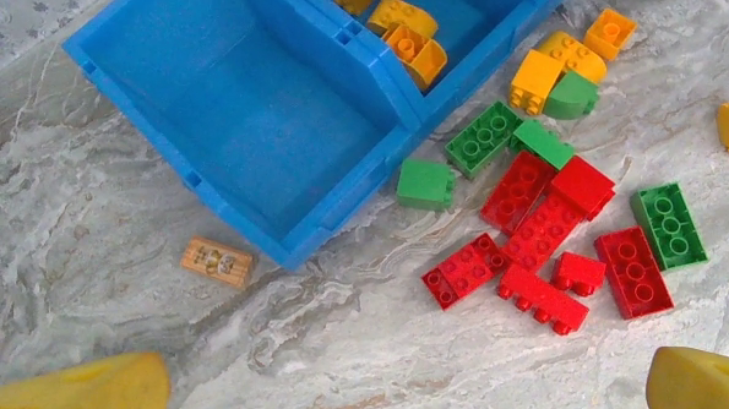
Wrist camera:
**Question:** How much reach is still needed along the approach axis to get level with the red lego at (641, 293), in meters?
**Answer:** About 0.225 m along the axis.

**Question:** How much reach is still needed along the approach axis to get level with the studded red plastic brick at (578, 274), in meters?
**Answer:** About 0.224 m along the axis.

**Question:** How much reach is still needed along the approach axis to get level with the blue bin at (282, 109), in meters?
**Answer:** About 0.375 m along the axis.

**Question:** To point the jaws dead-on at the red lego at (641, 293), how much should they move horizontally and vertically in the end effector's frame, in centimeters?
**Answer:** Move 17.8 cm right and 14.8 cm down.

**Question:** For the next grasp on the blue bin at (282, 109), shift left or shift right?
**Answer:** Left for the blue bin at (282, 109).

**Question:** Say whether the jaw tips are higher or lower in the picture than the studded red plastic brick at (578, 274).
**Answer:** In the picture, the jaw tips appear lower than the studded red plastic brick at (578, 274).

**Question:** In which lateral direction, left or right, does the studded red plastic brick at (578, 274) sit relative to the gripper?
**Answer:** Pretty sure it's right.

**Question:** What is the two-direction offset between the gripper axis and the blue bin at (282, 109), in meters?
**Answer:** It's 0.115 m left and 0.050 m down in the gripper's frame.

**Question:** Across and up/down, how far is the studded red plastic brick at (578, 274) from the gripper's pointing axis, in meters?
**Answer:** Move 0.128 m right and 0.131 m down.

